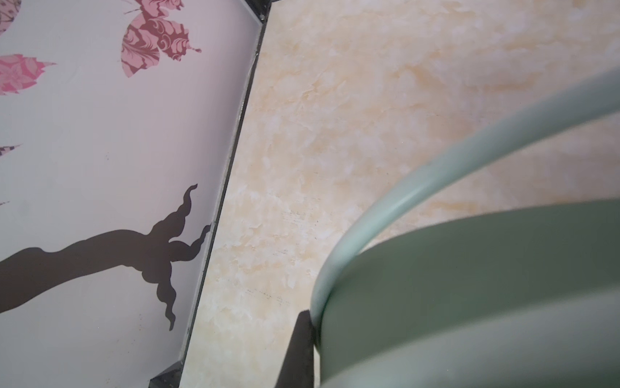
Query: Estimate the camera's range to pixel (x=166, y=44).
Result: 39.9 centimeters
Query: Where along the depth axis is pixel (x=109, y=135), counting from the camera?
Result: 35.1 centimeters
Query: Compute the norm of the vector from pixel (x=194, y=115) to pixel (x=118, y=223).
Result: 20.9 centimeters
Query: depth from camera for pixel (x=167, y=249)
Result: 44.6 centimeters
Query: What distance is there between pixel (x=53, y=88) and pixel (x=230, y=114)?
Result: 26.9 centimeters
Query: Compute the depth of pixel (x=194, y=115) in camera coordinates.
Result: 45.7 centimeters
